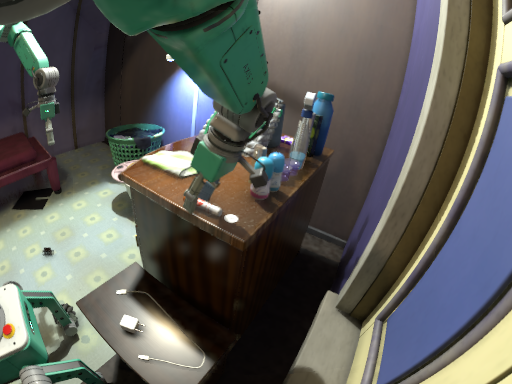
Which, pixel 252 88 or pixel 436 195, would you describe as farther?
pixel 436 195

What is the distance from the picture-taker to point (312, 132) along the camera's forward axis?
32.53 inches

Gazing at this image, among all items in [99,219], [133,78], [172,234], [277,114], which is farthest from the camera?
[133,78]

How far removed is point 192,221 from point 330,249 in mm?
1208

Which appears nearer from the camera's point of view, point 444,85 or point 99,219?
point 444,85

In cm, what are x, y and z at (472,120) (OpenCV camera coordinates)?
(31.3, -10.3, 22.1)

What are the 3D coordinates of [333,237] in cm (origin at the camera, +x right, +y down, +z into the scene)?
(51.5, 30.3, 147.2)

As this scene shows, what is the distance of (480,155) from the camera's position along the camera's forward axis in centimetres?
19.0

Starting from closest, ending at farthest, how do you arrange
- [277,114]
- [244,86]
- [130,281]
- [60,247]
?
1. [244,86]
2. [130,281]
3. [277,114]
4. [60,247]

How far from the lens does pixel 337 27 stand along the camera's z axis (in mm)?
1010

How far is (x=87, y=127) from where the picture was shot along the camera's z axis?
2.223 metres

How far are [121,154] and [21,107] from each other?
1.452 metres

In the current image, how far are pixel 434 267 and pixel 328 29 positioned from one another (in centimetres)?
130.0

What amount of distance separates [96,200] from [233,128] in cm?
160.0

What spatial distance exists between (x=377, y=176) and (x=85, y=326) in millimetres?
1538

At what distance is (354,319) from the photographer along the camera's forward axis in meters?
0.438

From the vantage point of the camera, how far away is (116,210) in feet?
4.587

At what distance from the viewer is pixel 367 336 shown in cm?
35.1

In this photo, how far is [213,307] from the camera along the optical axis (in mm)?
561

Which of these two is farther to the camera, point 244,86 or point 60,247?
point 60,247

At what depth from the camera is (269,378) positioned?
679mm

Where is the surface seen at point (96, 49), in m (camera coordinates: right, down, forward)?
(-1.828, -1.633, 1.873)

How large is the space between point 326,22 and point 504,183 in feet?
4.291
